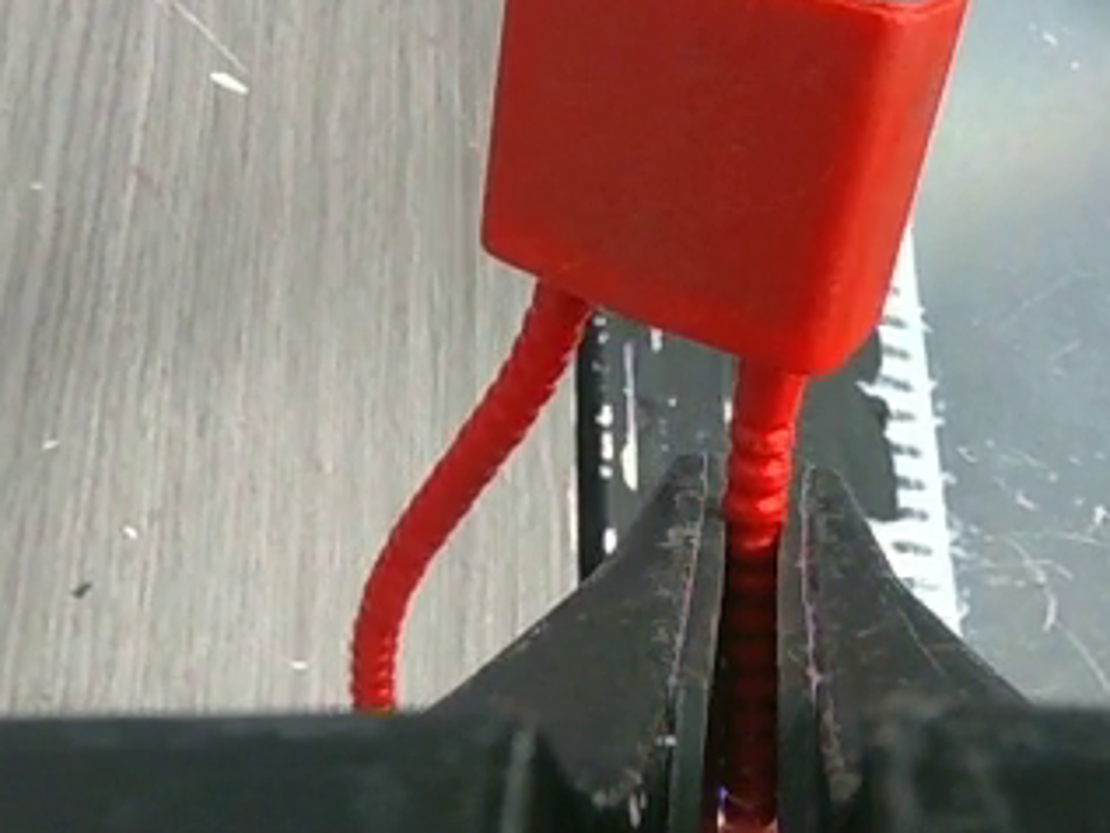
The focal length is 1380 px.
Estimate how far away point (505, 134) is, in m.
0.11
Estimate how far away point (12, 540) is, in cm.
26.4
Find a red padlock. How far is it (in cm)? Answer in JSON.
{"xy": [709, 148], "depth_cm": 10.0}
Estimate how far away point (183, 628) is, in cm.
27.9
